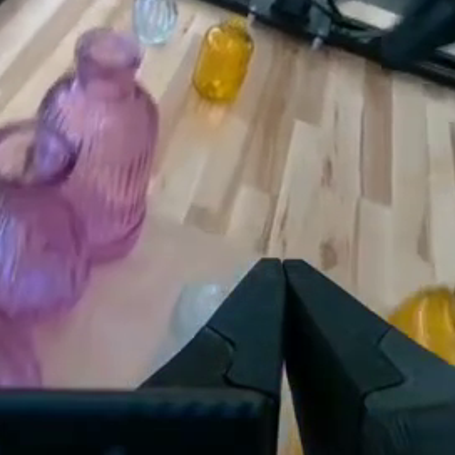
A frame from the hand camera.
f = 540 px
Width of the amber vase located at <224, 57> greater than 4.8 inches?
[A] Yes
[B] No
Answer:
B
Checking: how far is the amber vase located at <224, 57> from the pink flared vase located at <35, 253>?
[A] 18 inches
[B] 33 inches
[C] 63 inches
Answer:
A
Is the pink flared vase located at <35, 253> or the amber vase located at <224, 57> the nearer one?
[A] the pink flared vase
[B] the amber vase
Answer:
A
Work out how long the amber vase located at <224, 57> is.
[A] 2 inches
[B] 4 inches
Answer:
B
